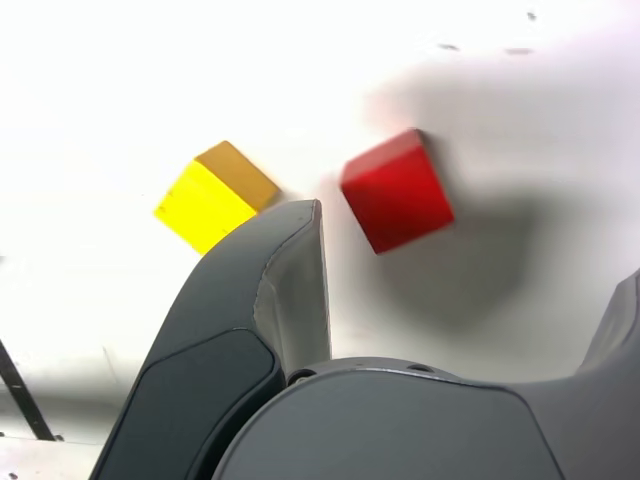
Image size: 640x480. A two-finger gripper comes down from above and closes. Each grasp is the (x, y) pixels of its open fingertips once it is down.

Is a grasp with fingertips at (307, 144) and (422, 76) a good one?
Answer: No

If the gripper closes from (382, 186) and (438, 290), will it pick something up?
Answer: No

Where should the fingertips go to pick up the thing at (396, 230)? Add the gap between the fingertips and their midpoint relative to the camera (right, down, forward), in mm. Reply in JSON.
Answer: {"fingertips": [[340, 207], [454, 157]], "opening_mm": 63, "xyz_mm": [40, -29, 200]}

